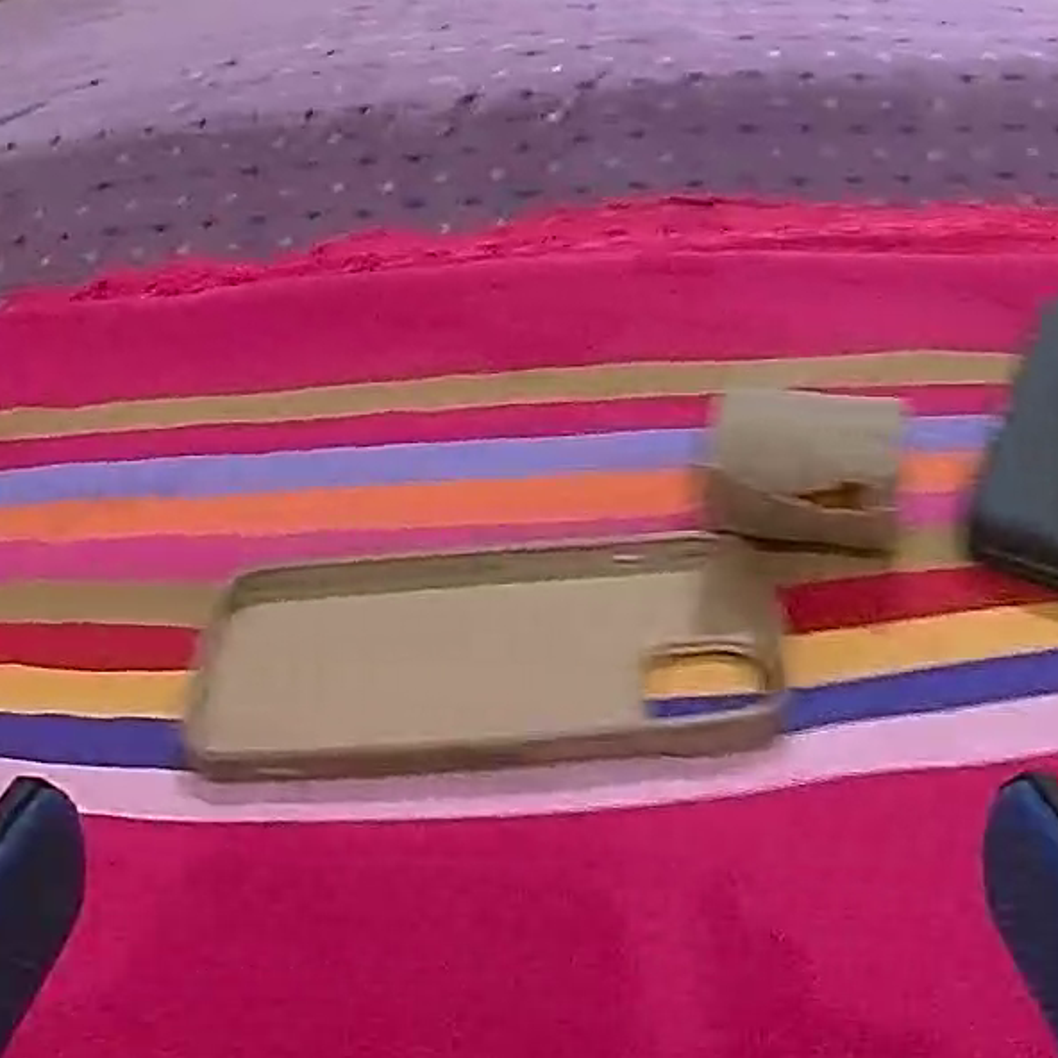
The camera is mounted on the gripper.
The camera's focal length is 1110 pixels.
Suppose the crumpled brown paper cup gets nudged to the left in the picture; would it end up more centred?
A) no
B) yes
-> B) yes
Which side of the crumpled brown paper cup do I nudge, right or left, so it ends up farther from the middle of the image?
A) left
B) right
-> A) left
